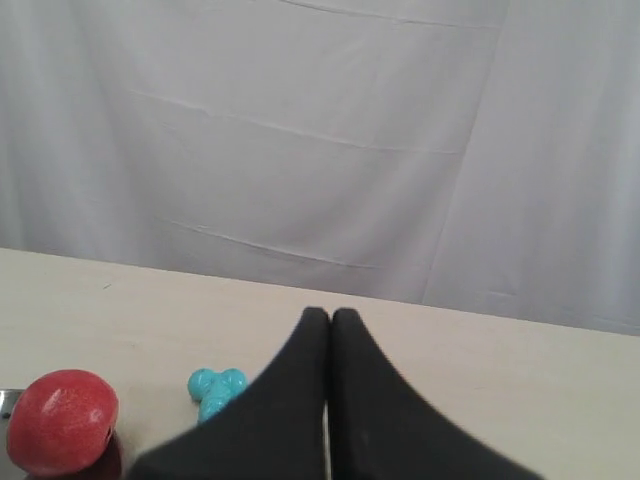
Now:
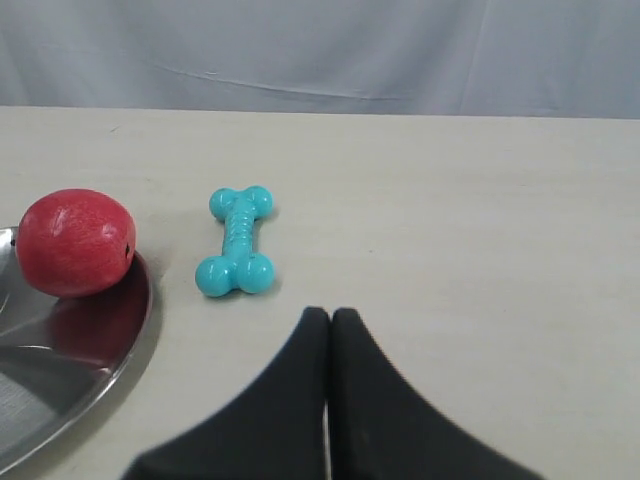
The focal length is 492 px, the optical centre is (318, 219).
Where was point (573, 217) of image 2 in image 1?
[516, 429]
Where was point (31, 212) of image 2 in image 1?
[30, 392]
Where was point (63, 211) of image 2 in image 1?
[60, 395]
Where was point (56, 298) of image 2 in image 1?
[32, 474]
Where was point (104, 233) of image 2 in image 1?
[92, 418]
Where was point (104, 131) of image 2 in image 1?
[98, 287]
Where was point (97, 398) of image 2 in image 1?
out of view
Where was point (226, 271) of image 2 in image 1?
hidden
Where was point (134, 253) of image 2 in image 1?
[112, 433]
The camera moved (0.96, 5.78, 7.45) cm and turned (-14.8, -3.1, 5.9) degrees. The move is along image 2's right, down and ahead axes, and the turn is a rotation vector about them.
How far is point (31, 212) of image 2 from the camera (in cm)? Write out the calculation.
In image 1: (30, 392)
Lens distortion: small
With the camera's turn undone = (30, 392) rotated by (14.8, 3.1, -5.9) degrees = (92, 280)
Shift in y = 280 - 212 = 68 px
Pixels from centre = 280 - 219 = 61 px
Depth = (focal length * move down - pixels from centre * move ahead) / shift = (492 * 5.78 - 61 * 7.45) / 68 = (2843.76 - 454.45) / 68 = 2389.31 / 68 = 35.1 cm
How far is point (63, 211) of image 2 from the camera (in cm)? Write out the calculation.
In image 1: (60, 395)
Lens distortion: small
With the camera's turn undone = (60, 395) rotated by (14.8, 3.1, -5.9) degrees = (119, 280)
Shift in y = 280 - 211 = 69 px
Pixels from centre = 280 - 219 = 61 px
Depth = (focal length * move down - pixels from centre * move ahead) / shift = (492 * 5.78 - 61 * 7.45) / 69 = (2843.76 - 454.45) / 69 = 2389.31 / 69 = 34.6 cm
